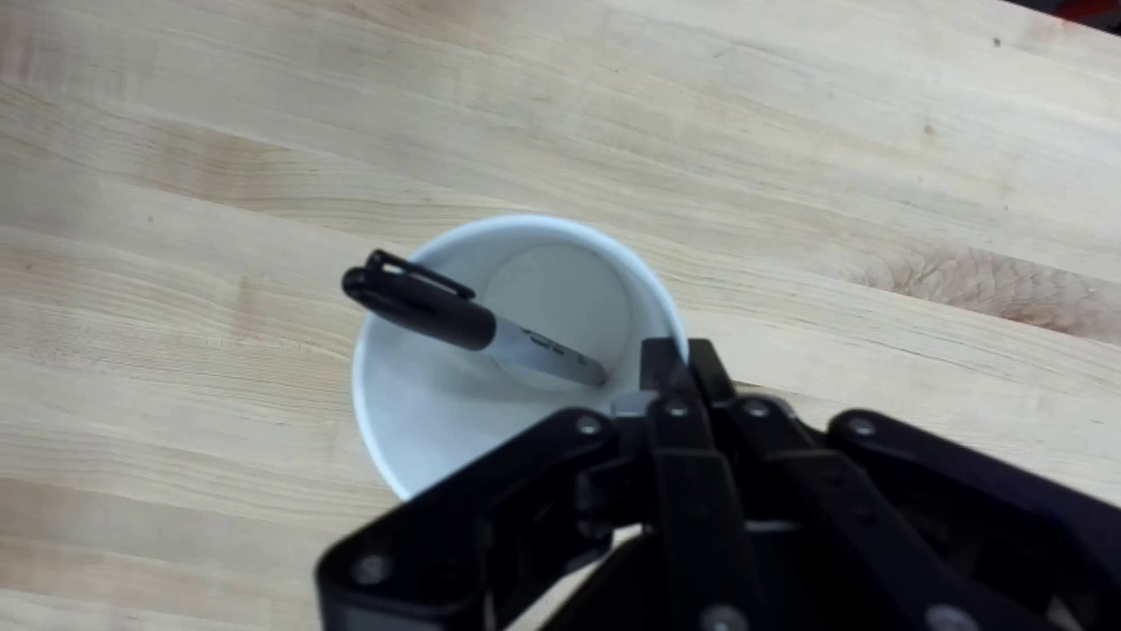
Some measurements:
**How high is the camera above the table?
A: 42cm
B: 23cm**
A: 42cm

